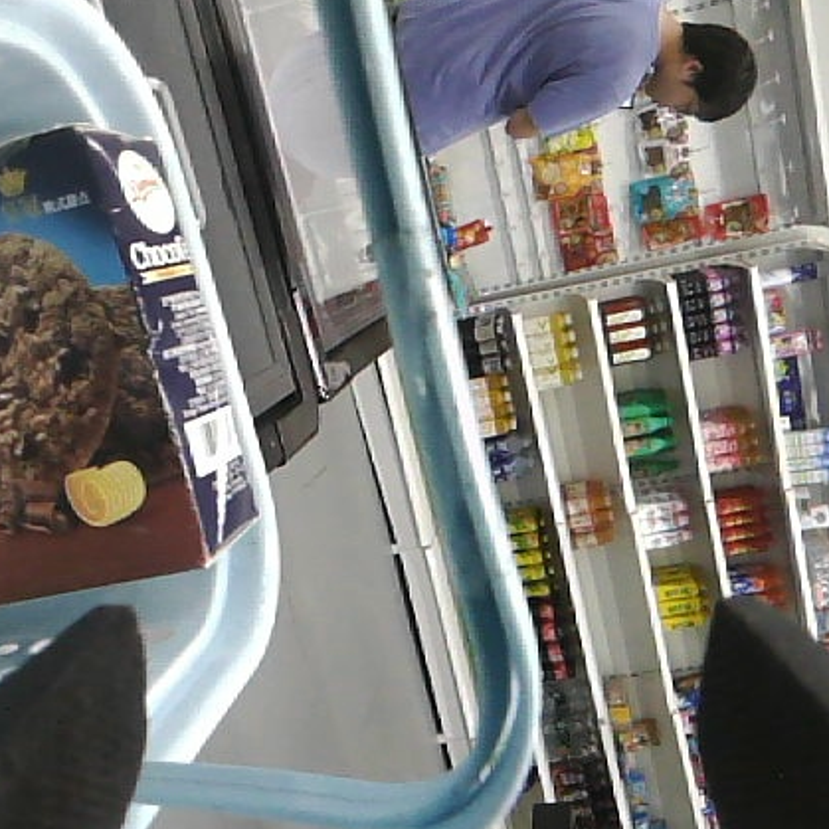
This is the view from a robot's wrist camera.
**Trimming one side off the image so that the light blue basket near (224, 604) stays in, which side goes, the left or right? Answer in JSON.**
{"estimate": "right"}

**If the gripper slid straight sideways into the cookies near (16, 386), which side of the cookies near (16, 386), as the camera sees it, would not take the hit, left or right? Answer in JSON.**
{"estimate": "left"}

